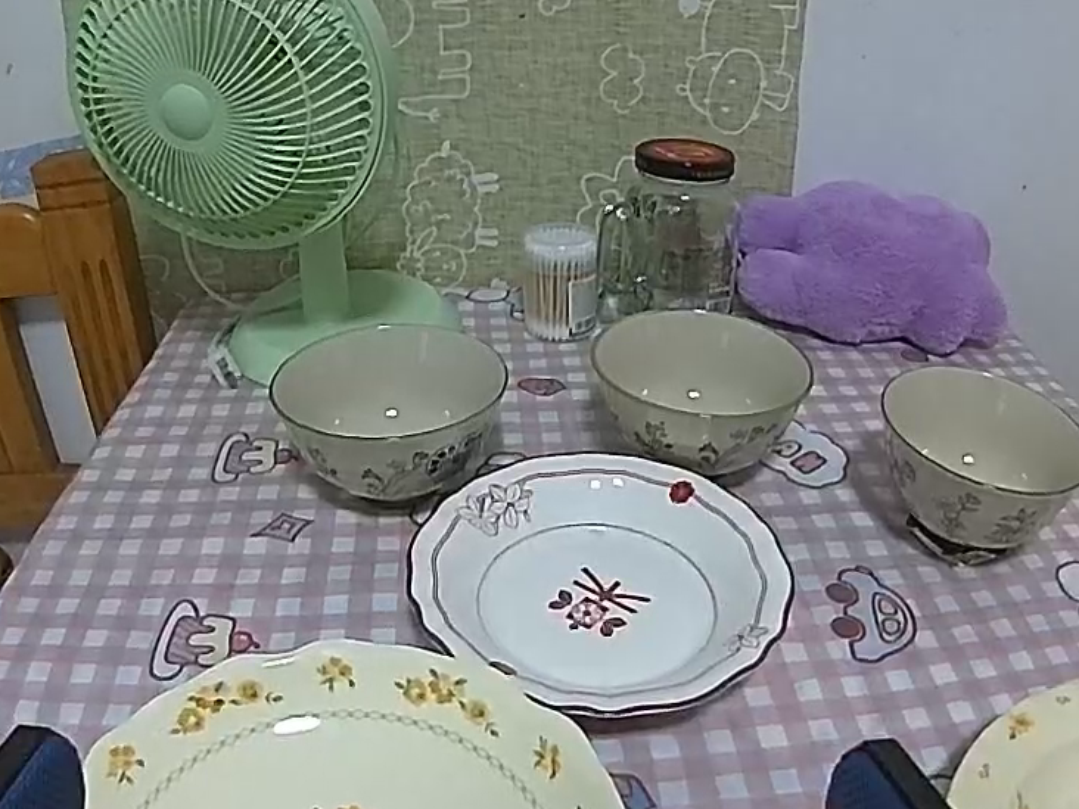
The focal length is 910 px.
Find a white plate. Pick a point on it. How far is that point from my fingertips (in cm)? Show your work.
Where the fingertips would meet: at (452, 712), depth ≈ 13.1 cm
White plate: at (619, 587), depth ≈ 43.9 cm
Forward = object depth − fingertip depth = 43.9 − 13.1 = 30.8 cm
Right of the fingertips ≈ 8.2 cm
Down from the fingertips ≈ 2.0 cm
Straight-line distance = √(forward² + right² + down²) = √(30.8² + 8.2² + 2.0²) = 31.9 cm
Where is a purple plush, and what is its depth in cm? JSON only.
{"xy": [840, 260], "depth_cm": 63.5}
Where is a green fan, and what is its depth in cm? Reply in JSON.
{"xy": [226, 55], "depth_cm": 44.5}
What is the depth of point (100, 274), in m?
0.72
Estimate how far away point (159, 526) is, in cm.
50.2
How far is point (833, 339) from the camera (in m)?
0.65
